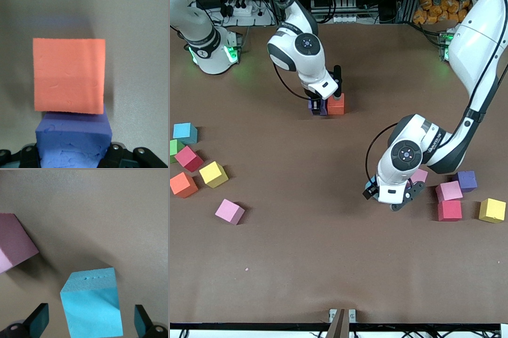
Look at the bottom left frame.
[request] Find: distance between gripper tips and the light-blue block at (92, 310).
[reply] That's about 0.6 in.
